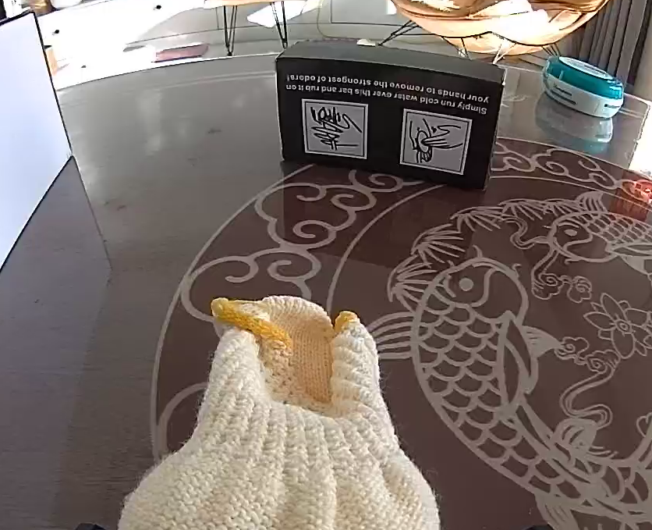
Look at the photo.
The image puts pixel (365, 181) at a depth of 23.3 cm.
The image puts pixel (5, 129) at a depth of 19.4 cm.
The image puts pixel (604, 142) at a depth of 31.0 cm.
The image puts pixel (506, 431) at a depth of 12.8 cm.
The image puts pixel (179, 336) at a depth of 15.5 cm.
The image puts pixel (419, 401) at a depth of 13.6 cm.
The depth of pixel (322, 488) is 7.4 cm.
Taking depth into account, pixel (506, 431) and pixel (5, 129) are 24.9 cm apart.
